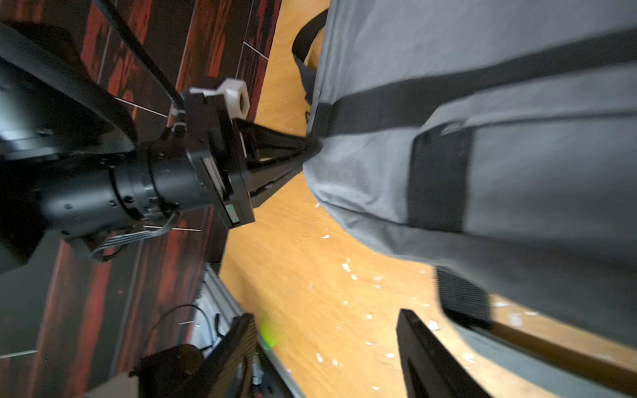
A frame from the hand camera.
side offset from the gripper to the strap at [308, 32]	left 0.02 m
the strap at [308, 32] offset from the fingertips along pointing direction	0.39 m
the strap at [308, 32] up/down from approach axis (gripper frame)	up 0.15 m
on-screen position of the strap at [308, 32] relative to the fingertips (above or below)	above
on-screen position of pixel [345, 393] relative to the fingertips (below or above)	below
